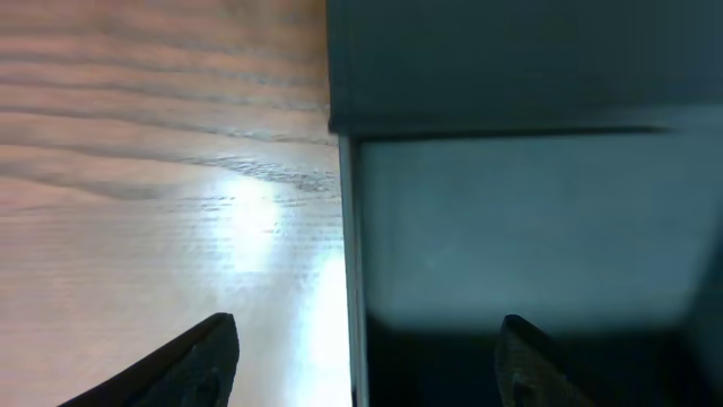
<question>The point at x=348, y=306 further away than the bare wooden counter at x=158, y=170? Answer yes or no.</question>
<answer>Yes</answer>
<question>For this image, determine the depth of the container at x=510, y=204. A rough figure will do. Say it as you would aloud.</question>
<answer>Eighteen centimetres</answer>
<question>Tell me if the point at x=555, y=384 is beyond 10 centimetres from the camera. Answer yes or no.</question>
<answer>No</answer>
<question>Find the distance between the point at x=233, y=306 and the camera. A rough figure will do. Say it as you would aloud.</question>
<answer>Twenty centimetres</answer>
<question>the depth at the point at x=276, y=36? A rough figure will do. Say it as you would aloud.</question>
<answer>Fifteen centimetres</answer>
